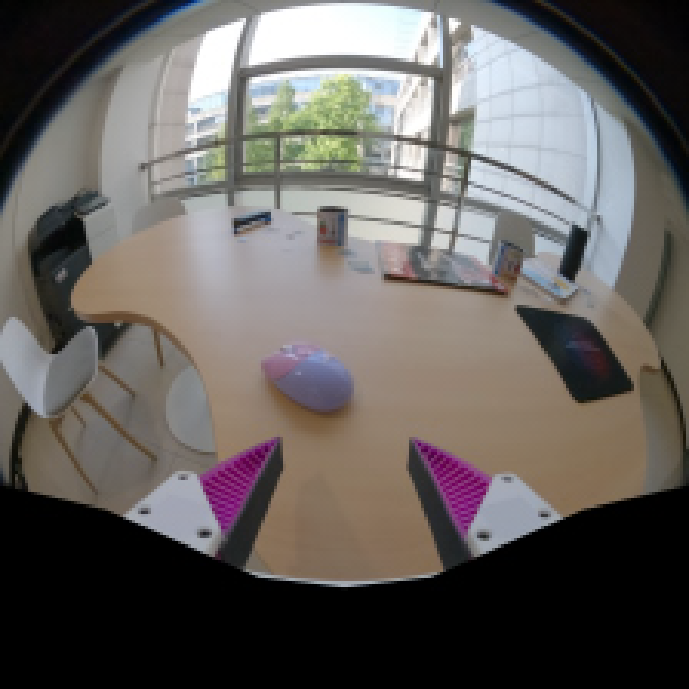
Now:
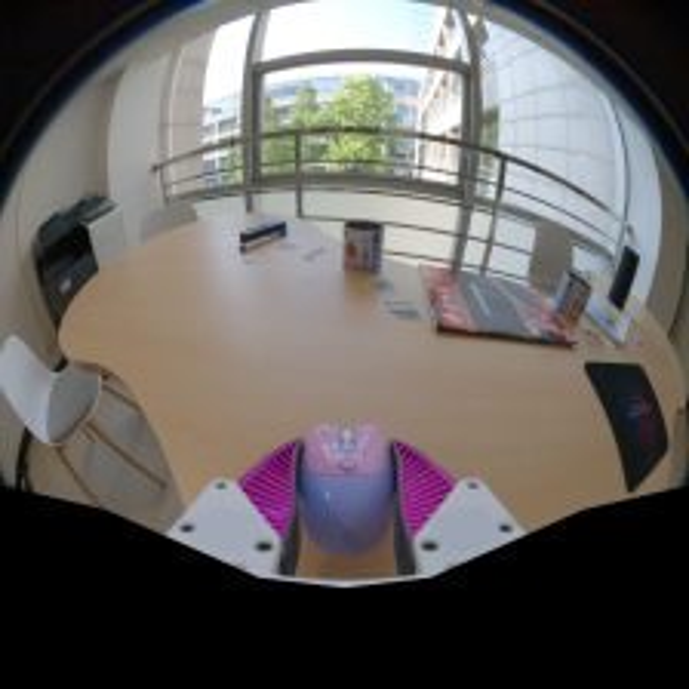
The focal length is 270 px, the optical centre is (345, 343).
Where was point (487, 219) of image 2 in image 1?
[452, 213]
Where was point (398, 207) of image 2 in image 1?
[370, 203]
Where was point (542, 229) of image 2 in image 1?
[502, 219]
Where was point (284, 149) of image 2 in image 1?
[261, 149]
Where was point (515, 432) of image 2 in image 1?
[442, 335]
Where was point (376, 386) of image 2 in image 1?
[339, 306]
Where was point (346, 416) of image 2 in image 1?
[318, 321]
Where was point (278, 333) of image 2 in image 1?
[269, 281]
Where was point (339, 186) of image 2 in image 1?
[314, 183]
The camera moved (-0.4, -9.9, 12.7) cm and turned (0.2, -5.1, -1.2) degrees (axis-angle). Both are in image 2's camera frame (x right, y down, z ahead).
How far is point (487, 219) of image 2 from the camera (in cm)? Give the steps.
Same point in image 1: (452, 213)
Lens distortion: too large to triangulate
Estimated depth ≈ 146.9 cm
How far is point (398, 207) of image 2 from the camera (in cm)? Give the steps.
Same point in image 1: (370, 203)
Lens distortion: too large to triangulate
Estimated depth ≈ 157.8 cm
